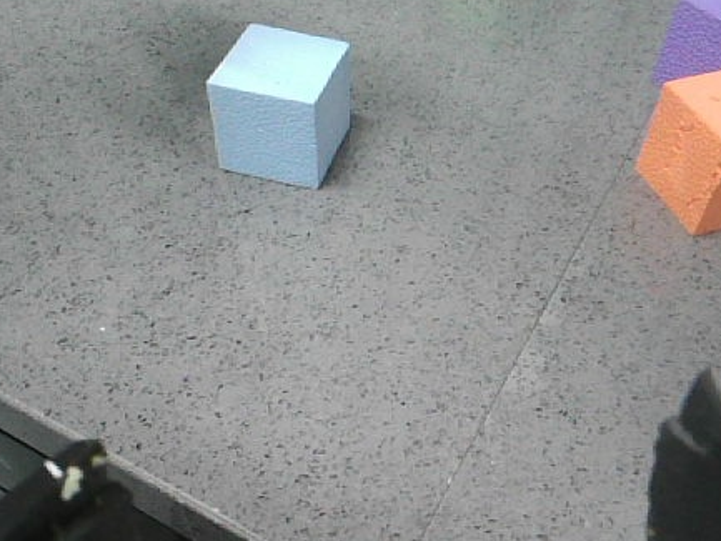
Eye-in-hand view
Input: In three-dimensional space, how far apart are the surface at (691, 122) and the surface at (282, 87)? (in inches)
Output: 8.3 inches
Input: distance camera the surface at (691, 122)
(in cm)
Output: Approximately 41.7 centimetres.
